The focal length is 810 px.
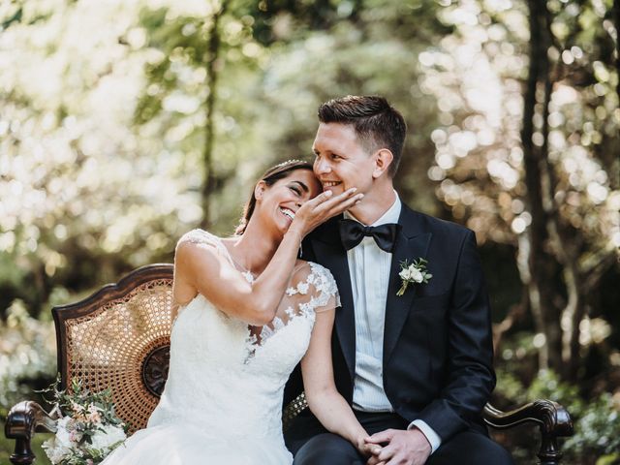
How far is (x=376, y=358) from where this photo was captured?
10.4 ft

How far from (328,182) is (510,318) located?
447cm

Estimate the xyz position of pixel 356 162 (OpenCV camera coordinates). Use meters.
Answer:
(0.18, -0.27, 3.17)

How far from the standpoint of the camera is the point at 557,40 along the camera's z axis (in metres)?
5.77

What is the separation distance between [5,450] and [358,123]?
3269mm

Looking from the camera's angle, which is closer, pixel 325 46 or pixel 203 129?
pixel 203 129

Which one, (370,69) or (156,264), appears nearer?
(156,264)

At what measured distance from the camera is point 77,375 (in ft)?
11.0

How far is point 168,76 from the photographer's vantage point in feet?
21.3

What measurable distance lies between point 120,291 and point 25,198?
14.3 ft

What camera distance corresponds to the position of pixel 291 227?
9.82ft

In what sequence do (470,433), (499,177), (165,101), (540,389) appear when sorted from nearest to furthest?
(470,433) < (540,389) < (165,101) < (499,177)

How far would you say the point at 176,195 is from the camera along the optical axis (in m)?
9.12

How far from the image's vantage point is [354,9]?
6.71 metres

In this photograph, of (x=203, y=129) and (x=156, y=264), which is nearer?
(x=156, y=264)

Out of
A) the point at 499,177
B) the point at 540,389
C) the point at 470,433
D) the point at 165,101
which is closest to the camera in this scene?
the point at 470,433

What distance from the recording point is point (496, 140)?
877cm

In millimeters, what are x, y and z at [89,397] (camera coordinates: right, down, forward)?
(-835, 626, 3082)

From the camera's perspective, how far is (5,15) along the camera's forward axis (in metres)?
5.00

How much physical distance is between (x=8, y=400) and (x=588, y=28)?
532 centimetres

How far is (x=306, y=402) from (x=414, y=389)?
0.43m

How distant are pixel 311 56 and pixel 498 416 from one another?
6.78 meters

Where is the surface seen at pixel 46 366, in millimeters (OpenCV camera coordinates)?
(-2365, 1207, 7312)
